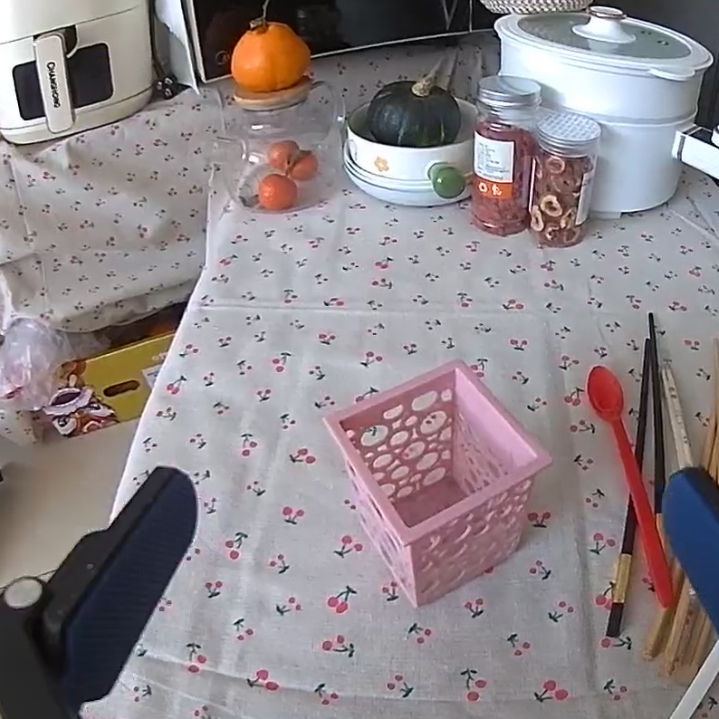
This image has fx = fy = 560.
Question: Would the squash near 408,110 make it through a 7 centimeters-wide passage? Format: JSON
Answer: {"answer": false}

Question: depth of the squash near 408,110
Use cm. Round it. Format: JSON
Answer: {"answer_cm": 54}

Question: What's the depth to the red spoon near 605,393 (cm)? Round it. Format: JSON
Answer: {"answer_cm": 38}

